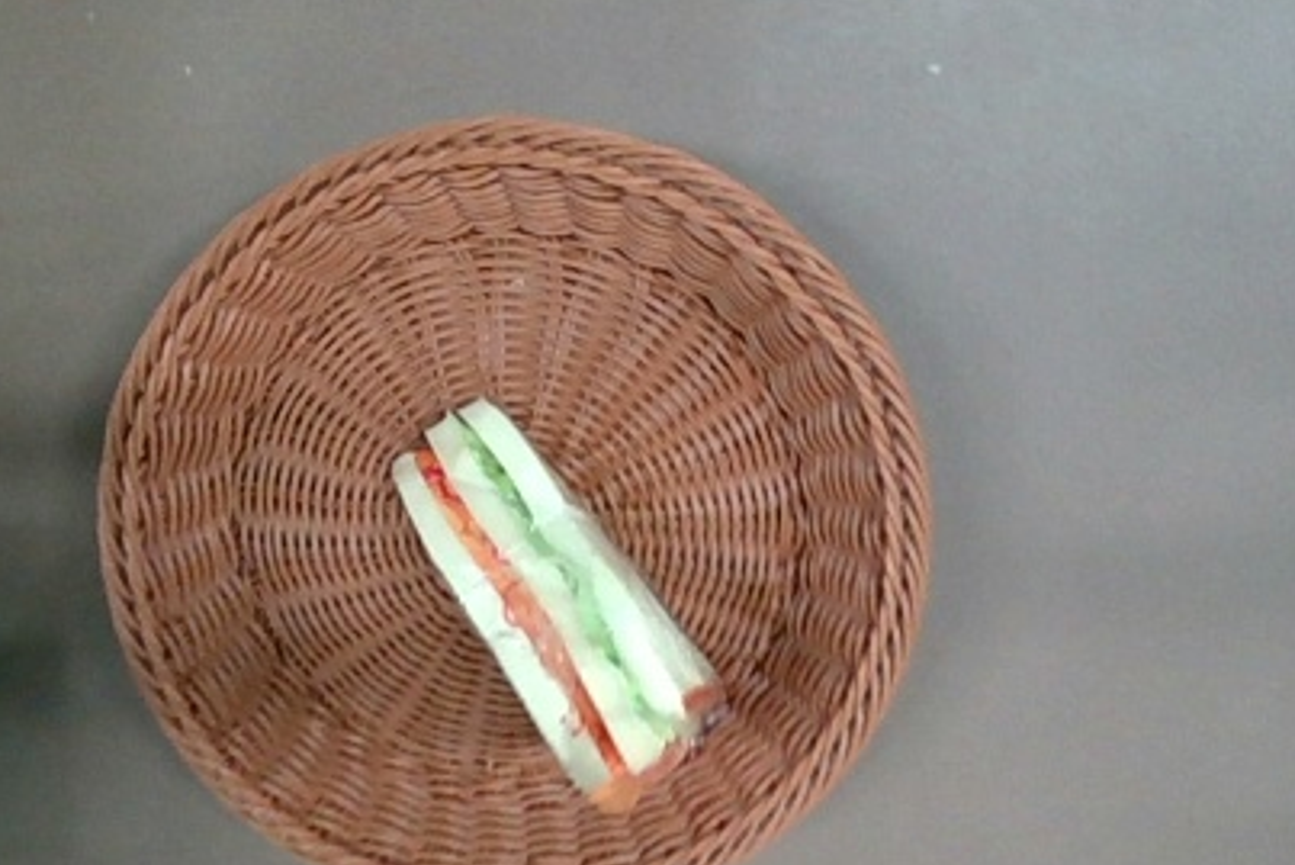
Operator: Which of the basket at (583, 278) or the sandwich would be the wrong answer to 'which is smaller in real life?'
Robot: the basket
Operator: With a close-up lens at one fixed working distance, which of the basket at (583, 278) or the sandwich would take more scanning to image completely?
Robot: the basket
